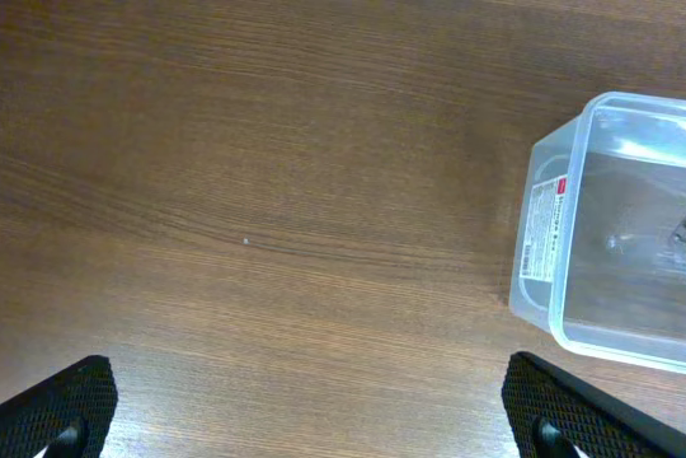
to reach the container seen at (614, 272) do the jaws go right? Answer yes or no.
yes
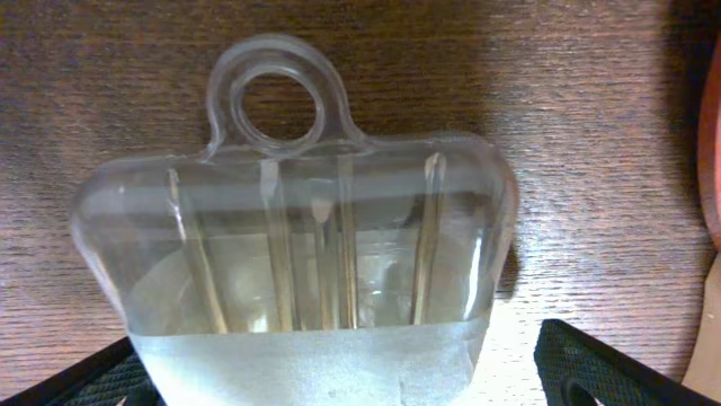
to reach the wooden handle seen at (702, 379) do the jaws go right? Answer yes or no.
yes
